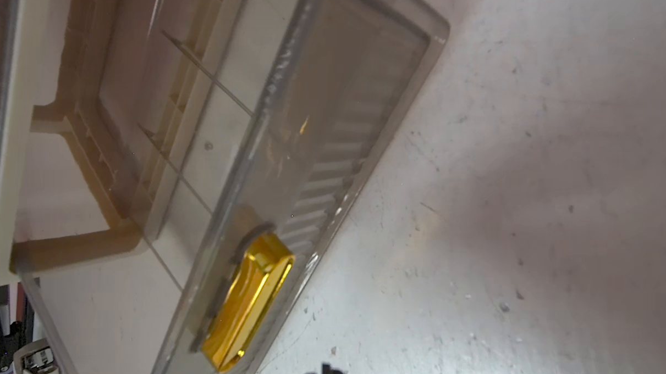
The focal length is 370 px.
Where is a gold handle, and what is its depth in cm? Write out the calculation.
Pixel: (264, 266)
Edge pixels: (227, 293), (265, 313)
Size in the image = √((265 - 227)² + (313 - 293)²) = 43 px
Actual size ≈ 1.4 cm
Depth = focal length × actual size / size in the image = 370 × 1.4 / 43 = 12.0 cm
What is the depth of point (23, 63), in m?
0.136
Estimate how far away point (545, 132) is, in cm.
11.4
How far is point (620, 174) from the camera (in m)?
0.104
